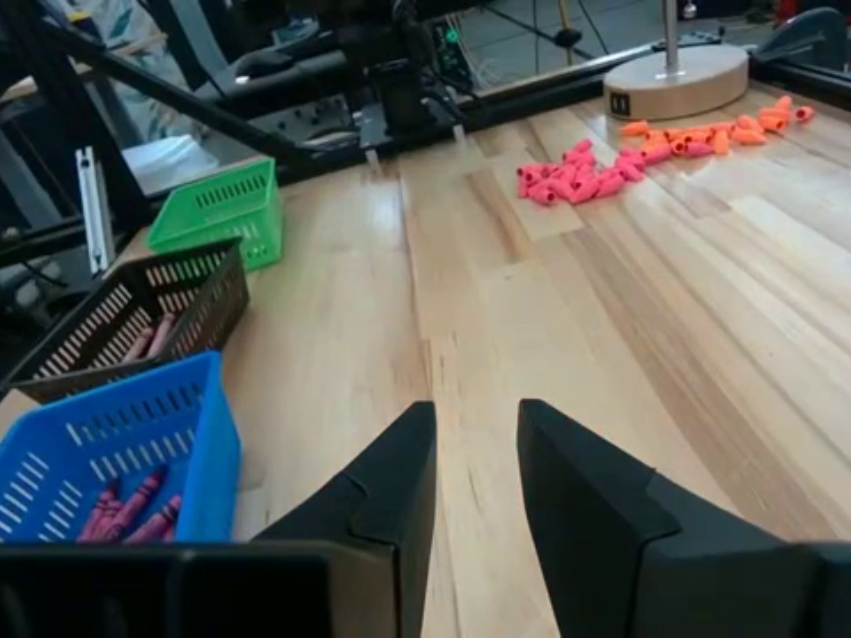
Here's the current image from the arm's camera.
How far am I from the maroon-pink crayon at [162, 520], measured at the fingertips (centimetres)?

approx 24 cm

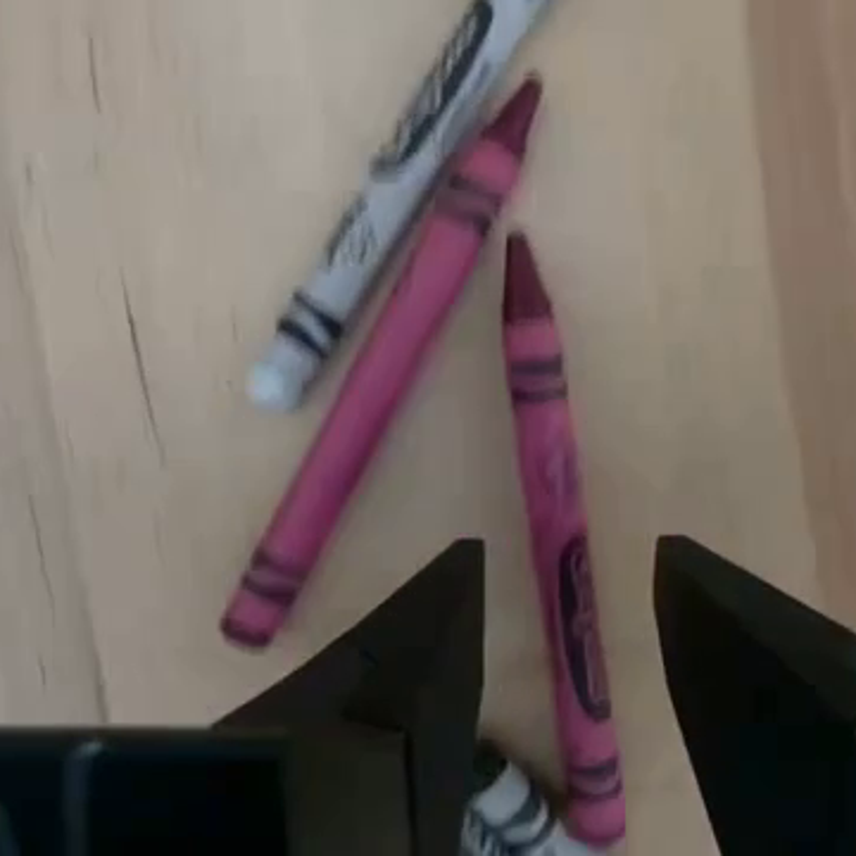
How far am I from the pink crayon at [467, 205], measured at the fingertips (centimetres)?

approx 5 cm

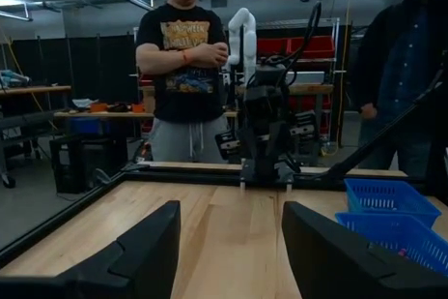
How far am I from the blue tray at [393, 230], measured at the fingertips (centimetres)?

approx 45 cm

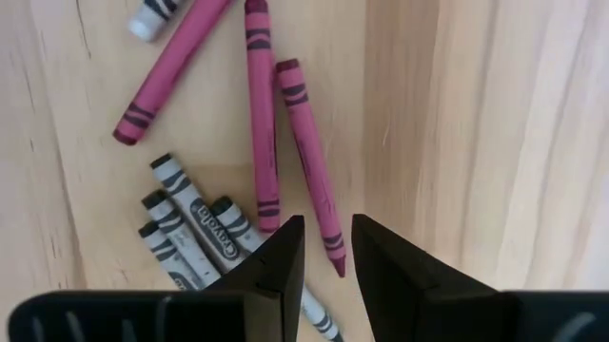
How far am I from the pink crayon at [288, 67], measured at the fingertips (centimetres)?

approx 6 cm

